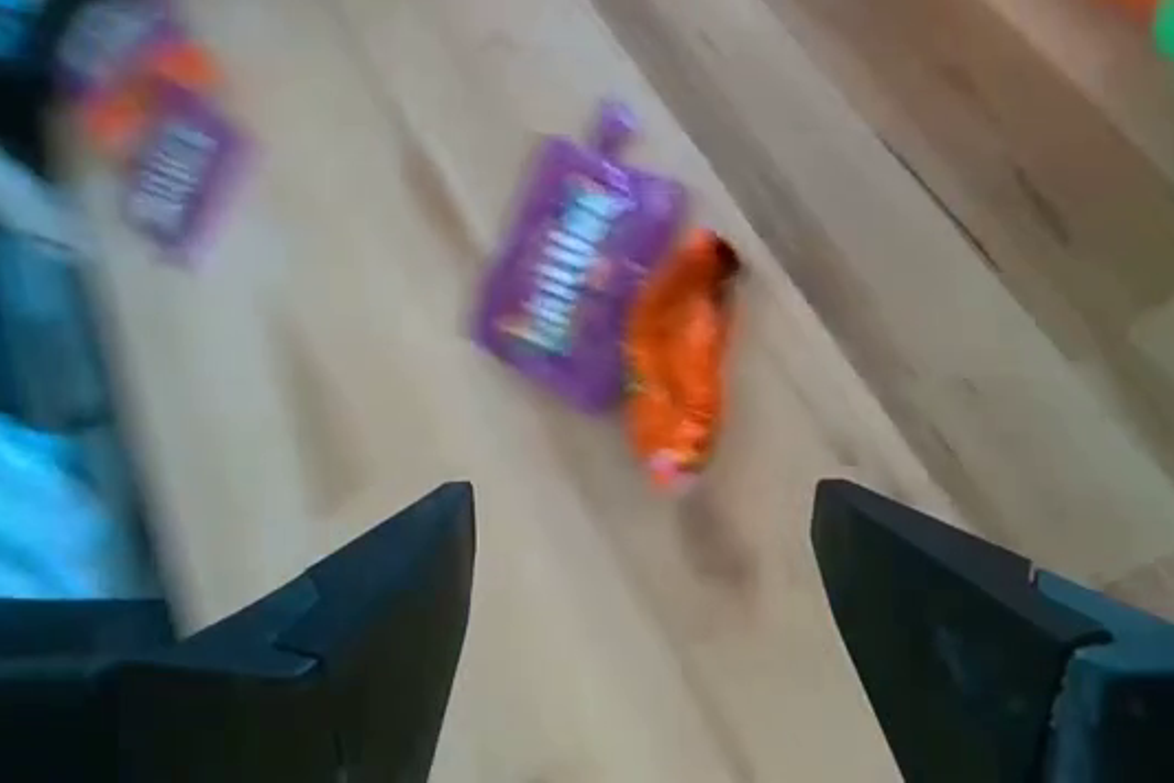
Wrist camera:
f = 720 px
A gripper closing on the orange-red packet near (676, 368) needs an opening of about 3.1 cm.
The camera sees the orange-red packet near (676, 368) at a depth of 22.1 cm.
In this image, the depth of the purple packet near (574, 269) is roughly 25.2 cm.
The orange-red packet near (676, 368) and the purple packet near (574, 269) sit about 5.7 cm from each other.
Tip to tip, the orange-red packet near (676, 368) measures about 8.3 cm.
